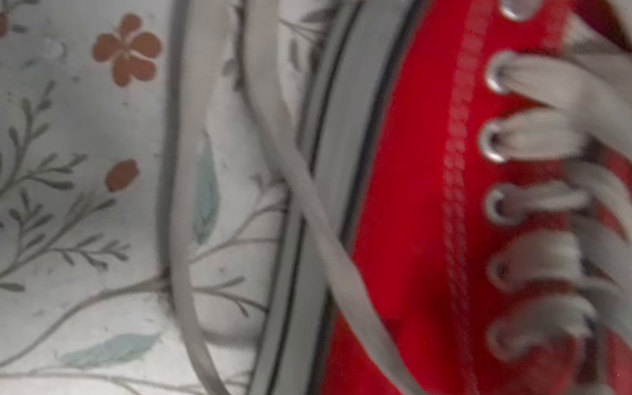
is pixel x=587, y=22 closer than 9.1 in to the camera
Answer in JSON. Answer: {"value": true}
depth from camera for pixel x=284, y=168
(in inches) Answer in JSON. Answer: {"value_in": 5.9}
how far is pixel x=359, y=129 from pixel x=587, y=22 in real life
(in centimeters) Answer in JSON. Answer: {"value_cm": 6.2}
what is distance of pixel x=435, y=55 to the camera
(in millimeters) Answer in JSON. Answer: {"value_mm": 142}
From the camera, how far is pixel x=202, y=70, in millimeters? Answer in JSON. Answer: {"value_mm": 134}
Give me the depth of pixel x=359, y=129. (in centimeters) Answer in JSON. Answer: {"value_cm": 14.0}
